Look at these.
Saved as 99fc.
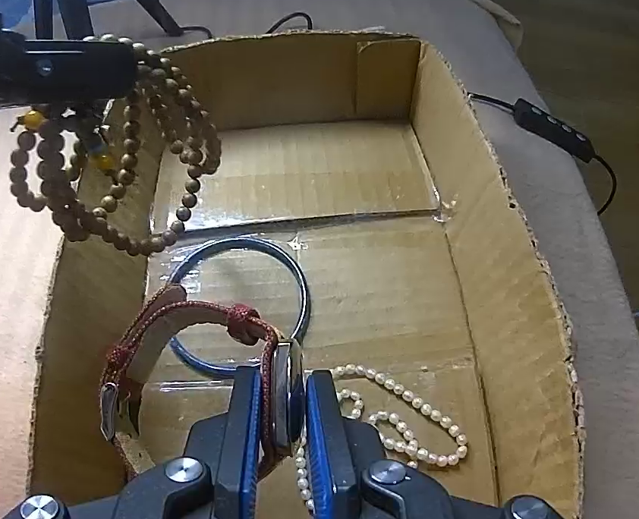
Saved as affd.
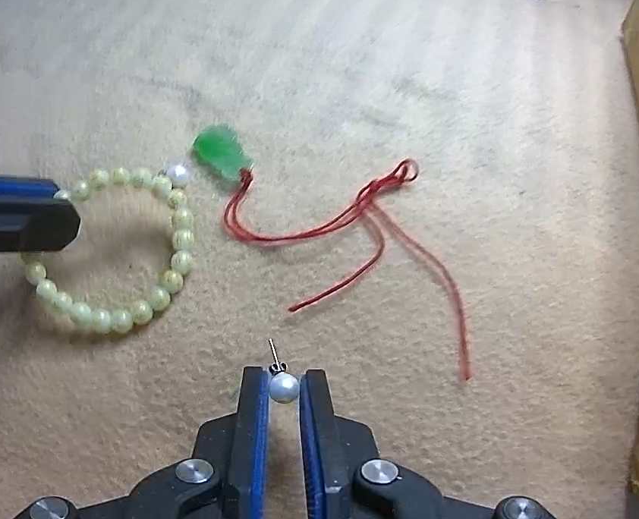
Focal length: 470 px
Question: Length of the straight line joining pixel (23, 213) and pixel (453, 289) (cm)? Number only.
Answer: 14.3

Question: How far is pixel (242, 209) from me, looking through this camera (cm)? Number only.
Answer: 16.8

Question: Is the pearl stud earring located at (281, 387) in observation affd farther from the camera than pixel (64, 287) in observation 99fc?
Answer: no

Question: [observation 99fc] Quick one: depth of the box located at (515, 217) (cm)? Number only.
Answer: 17.2

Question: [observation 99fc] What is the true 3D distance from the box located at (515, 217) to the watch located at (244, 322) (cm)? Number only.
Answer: 11.3

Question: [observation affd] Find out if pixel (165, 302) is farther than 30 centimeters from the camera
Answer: no

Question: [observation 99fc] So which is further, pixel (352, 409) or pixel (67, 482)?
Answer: pixel (352, 409)

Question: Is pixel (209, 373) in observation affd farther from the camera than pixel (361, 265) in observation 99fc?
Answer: no

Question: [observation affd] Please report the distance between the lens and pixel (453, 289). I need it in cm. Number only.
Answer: 15.5

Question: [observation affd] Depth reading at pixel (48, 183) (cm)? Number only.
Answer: 14.3

